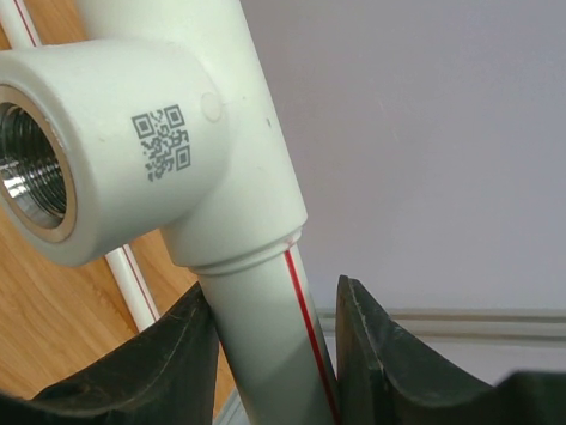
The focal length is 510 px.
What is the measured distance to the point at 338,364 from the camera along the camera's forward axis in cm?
11.8

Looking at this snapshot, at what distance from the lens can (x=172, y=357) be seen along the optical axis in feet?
0.292

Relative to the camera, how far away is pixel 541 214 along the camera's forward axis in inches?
19.67

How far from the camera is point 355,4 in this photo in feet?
1.496

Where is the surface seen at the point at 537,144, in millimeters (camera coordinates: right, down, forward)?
(226, -60, 460)

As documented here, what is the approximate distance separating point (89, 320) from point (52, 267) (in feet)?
0.207

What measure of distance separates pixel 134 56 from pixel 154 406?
6.1 cm

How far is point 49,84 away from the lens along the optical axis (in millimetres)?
81

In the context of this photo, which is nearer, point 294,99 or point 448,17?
point 448,17

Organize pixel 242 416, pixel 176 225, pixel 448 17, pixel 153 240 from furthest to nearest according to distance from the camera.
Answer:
pixel 242 416 → pixel 153 240 → pixel 448 17 → pixel 176 225

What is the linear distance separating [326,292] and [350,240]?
0.116 meters

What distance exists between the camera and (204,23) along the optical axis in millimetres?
103

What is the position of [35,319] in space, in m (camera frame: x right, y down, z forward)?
(-0.222, 0.096, 0.451)

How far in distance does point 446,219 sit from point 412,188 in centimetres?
5.1

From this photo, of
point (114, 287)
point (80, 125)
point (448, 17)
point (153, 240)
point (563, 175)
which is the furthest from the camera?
point (153, 240)

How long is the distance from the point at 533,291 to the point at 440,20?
308mm

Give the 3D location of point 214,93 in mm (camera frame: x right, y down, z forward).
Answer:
(-13, -23, 102)

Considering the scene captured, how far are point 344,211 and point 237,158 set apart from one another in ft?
1.676

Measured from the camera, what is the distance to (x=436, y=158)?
20.25 inches

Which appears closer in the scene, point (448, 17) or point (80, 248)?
point (80, 248)

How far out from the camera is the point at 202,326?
11.3cm

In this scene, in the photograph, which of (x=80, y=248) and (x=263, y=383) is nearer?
(x=80, y=248)

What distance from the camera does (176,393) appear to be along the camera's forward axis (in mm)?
84
